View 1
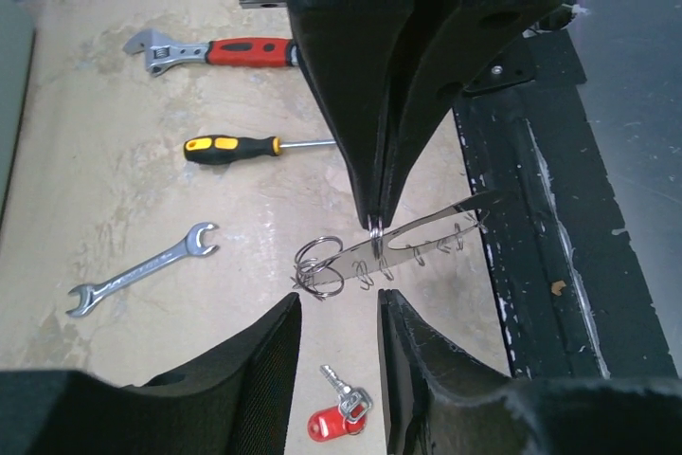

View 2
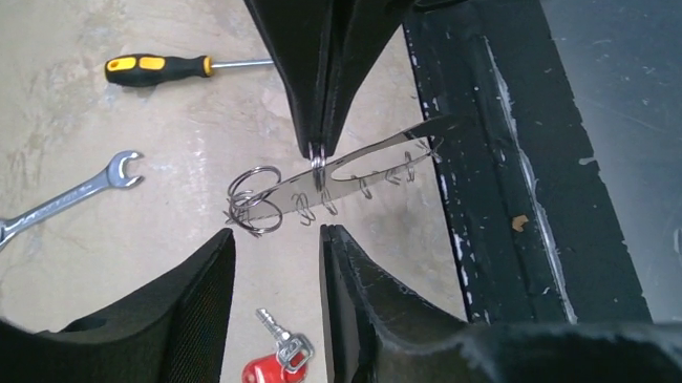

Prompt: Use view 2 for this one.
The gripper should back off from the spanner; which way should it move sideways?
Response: right

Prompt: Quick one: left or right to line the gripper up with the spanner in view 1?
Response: left

